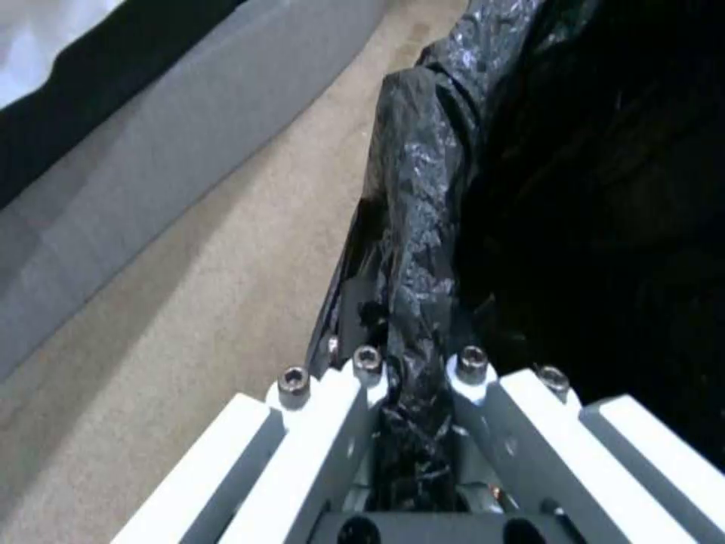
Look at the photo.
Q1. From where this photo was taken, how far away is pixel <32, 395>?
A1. 18.4 inches

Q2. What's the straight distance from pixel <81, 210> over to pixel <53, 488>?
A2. 10.0 inches

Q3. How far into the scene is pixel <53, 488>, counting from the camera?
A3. 16.1 inches

